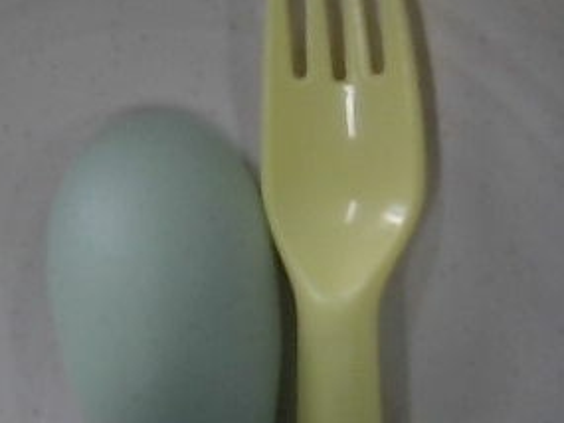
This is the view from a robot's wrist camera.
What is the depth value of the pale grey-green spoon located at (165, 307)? approx. 13 cm
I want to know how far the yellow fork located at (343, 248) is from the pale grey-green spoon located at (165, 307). approx. 3 cm
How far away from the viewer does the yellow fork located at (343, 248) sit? approx. 14 cm
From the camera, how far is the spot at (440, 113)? approx. 14 cm
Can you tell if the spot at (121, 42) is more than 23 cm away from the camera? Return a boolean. false
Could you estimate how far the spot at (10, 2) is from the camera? approx. 15 cm
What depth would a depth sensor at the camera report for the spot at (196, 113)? approx. 15 cm
